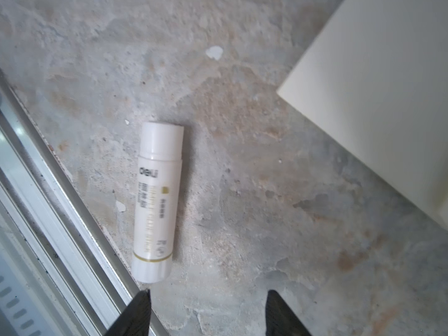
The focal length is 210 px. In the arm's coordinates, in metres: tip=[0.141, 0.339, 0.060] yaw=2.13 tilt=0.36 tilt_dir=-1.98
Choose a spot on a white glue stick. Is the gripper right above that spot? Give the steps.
White glue stick: pixel (158, 168)
Spot straight below the gripper: (216, 250)
Offset right in the image ≈ -0.033 m
Offset up in the image ≈ 0.053 m
Image right, in the arm's axes = (cos(yaw), sin(yaw)) = (cos(2.13), sin(2.13)) = (-0.531, 0.848)
Image up, in the arm's axes = (-sin(yaw), cos(yaw)) = (-0.848, -0.531)
Move = offset right × image right + offset up × image up = -0.033 × (-0.531, 0.848) + 0.053 × (-0.848, -0.531) = (-0.027, -0.056) m
Target = tip + move = (0.141, 0.339) + (-0.027, -0.056) = (0.114, 0.283) m
Distance to move = √((-0.027)² + (-0.056)²) = 0.062 m
Lined up (within 0.02 m)? 0.062 ≥ 0.02, so no
